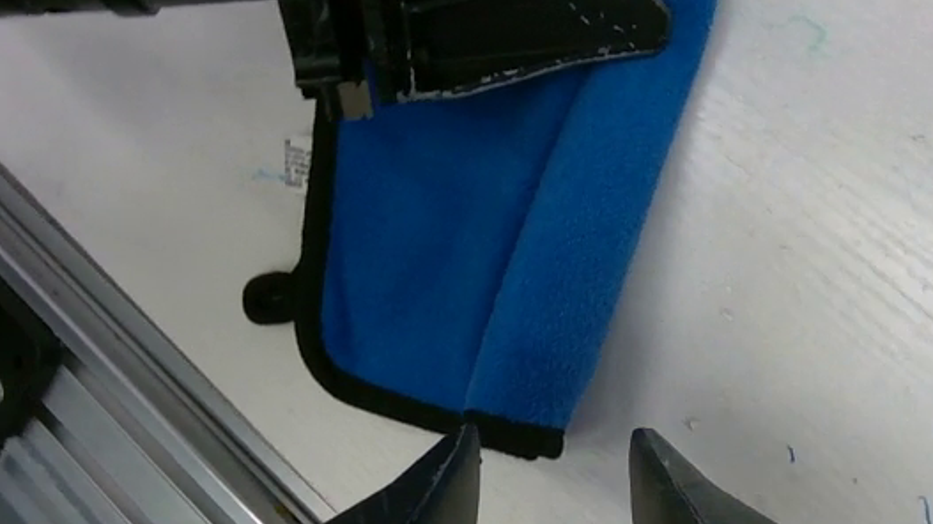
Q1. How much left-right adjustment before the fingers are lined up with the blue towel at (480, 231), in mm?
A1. 24 mm left

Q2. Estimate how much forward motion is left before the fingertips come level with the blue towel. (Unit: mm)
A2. approx. 91 mm

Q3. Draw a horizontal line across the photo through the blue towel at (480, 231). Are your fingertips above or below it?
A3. below

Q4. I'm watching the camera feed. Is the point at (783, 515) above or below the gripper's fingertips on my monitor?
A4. below

